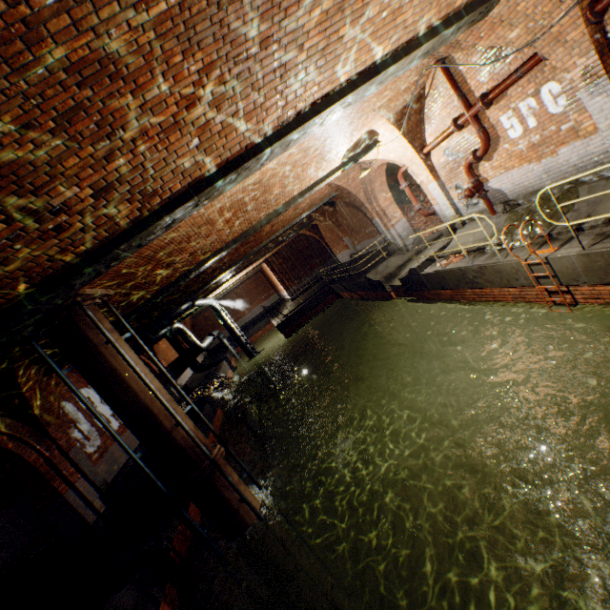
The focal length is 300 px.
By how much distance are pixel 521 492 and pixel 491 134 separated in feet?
29.9

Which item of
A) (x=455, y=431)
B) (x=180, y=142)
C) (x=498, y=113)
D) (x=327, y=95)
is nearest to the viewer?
(x=180, y=142)

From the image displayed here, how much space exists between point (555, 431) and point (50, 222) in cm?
1126

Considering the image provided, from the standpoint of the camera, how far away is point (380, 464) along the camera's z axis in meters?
11.8

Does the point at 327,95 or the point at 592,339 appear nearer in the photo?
the point at 327,95

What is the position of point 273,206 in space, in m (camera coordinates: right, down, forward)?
(-0.94, -2.90, 8.96)

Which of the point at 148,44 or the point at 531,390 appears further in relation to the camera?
the point at 531,390

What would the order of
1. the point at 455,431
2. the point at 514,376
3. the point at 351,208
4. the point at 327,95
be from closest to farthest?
the point at 327,95 < the point at 514,376 < the point at 455,431 < the point at 351,208

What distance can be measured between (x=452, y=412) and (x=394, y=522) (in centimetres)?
431

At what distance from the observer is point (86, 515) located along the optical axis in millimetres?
8117

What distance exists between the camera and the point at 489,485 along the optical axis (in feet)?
27.6

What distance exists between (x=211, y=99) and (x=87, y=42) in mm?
1301

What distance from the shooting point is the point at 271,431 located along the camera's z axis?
1886 centimetres

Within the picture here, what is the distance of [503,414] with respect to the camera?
9523 mm

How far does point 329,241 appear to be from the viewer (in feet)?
78.5

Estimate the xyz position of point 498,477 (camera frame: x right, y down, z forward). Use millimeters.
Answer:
(5310, 4733, 8391)

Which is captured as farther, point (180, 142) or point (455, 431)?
point (455, 431)

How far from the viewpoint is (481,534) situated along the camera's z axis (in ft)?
25.0

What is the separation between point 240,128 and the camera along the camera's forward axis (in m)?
3.81

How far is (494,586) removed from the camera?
6.59 meters

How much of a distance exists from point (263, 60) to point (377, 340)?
18363mm

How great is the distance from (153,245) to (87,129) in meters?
3.83

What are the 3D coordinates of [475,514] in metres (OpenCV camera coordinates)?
(4.53, 5.57, 8.12)
